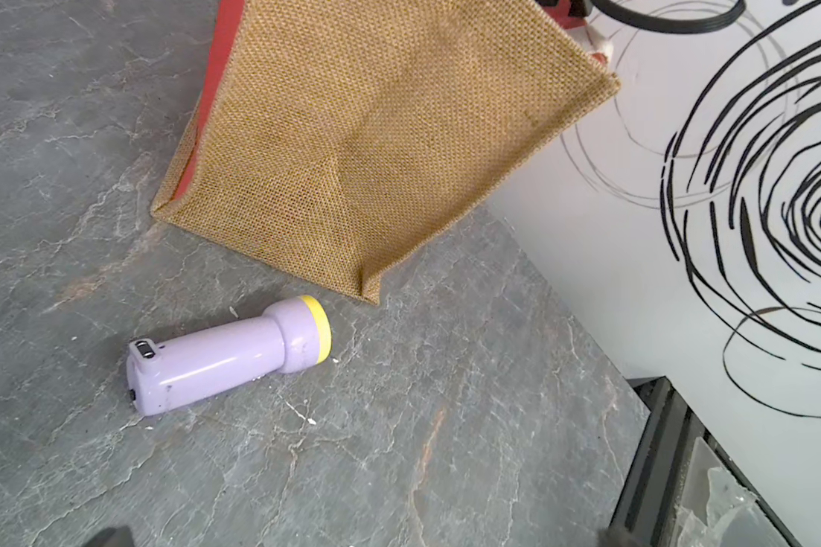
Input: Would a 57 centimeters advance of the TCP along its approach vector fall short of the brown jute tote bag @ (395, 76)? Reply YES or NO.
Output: NO
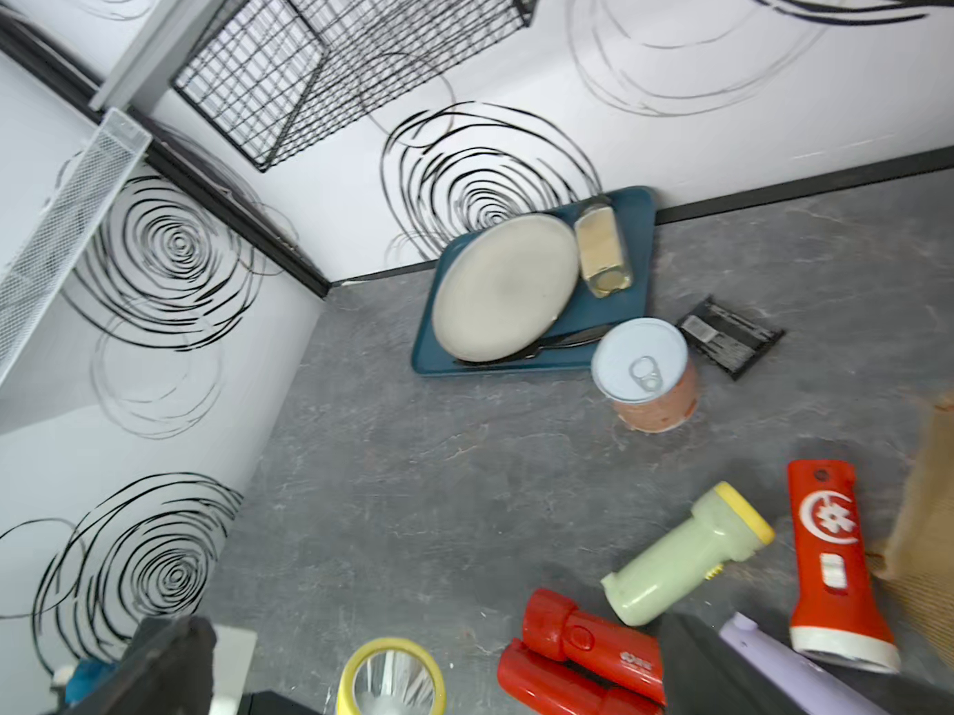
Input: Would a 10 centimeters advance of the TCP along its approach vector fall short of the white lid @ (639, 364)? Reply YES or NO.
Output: YES
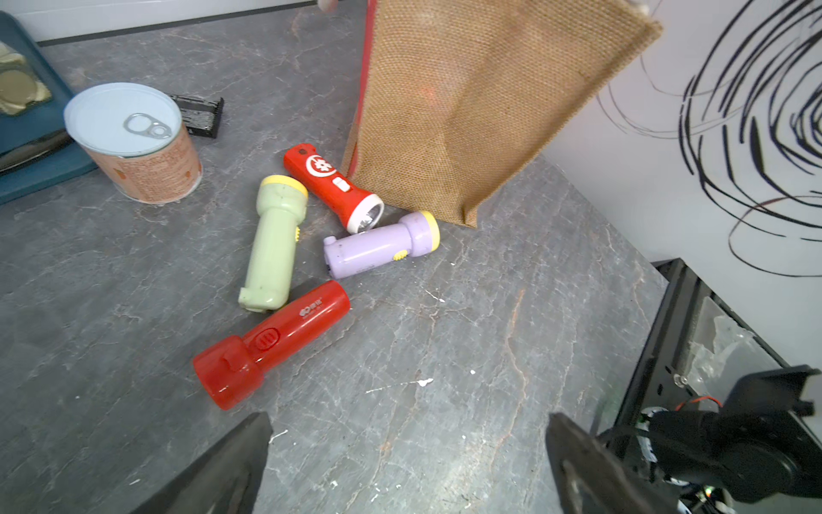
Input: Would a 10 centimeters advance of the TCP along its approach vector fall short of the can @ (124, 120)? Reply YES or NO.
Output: YES
